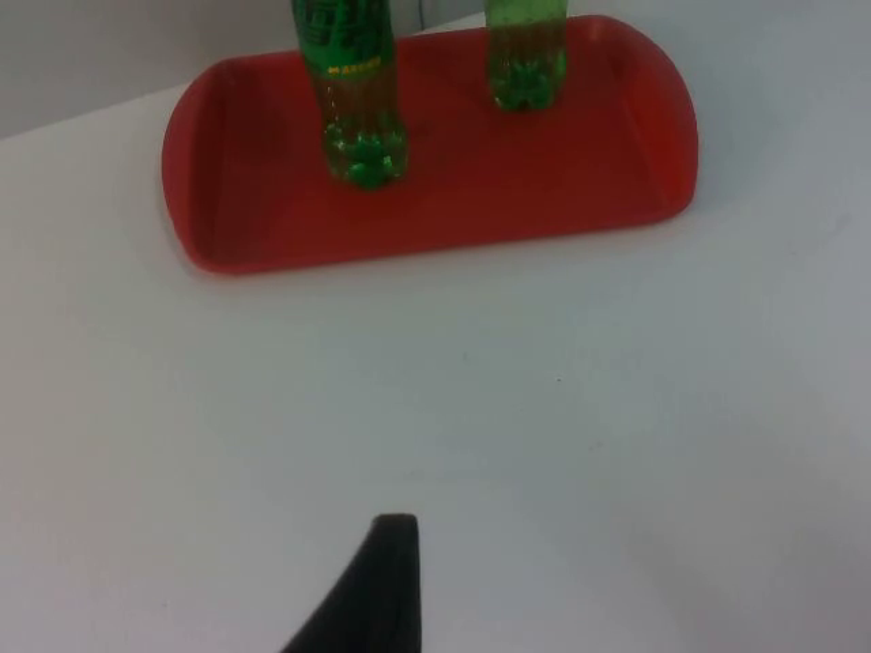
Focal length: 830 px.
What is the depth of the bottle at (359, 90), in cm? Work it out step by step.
Physical size: about 5.4 cm
Opposite edges: (317, 96), (396, 85)
Size in the image = sqrt((396 - 317)^2 + (96 - 85)^2) = 80 px
Depth = focal length * physical size / size in the image = 830 * 5.4 / 80 = 56.0 cm
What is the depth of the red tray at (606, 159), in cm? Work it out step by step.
Physical size: about 38.2 cm
Opposite edges: (164, 175), (693, 111)
Size in the image = sqrt((693 - 164)^2 + (175 - 111)^2) = 533 px
Depth = focal length * physical size / size in the image = 830 * 38.2 / 533 = 59.5 cm
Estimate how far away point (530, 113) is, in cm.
66.1
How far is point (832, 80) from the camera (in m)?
0.668
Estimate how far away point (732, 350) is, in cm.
50.2
